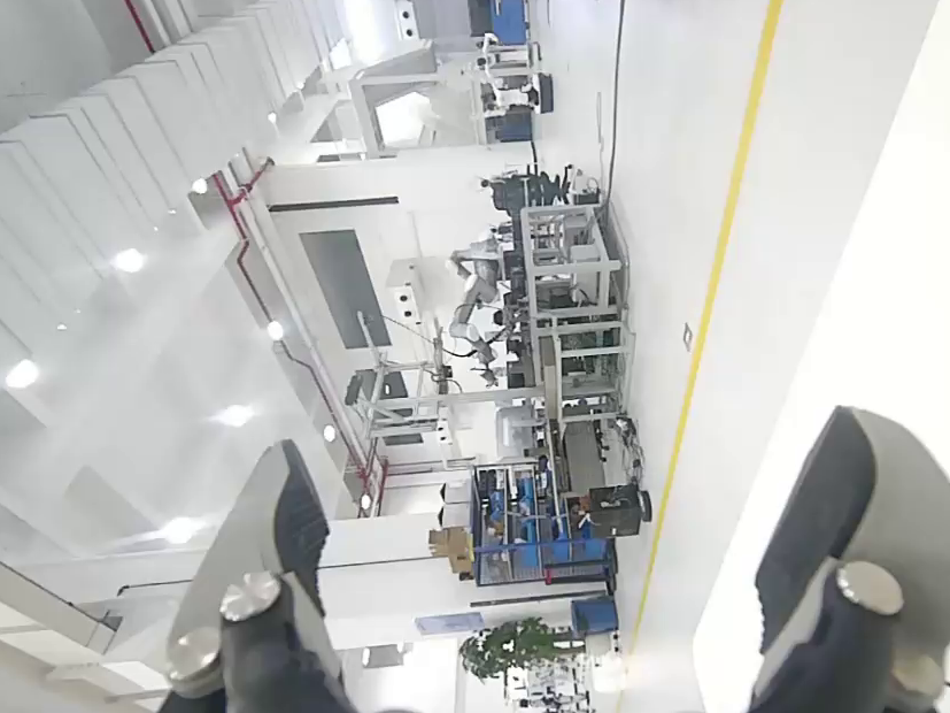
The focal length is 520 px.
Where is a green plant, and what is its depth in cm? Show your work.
Position in the image: (520, 642)
Edges: (463, 662), (556, 631)
Size in the image = √((556 - 463)² + (662 - 631)²) = 98 px
True size ≈ 108.8 cm
Depth = focal length × true size / size in the image = 520 × 108.8 / 98 = 577.3 cm
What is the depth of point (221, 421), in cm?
631.7
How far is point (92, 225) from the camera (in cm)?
469.3
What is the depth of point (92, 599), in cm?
499.8
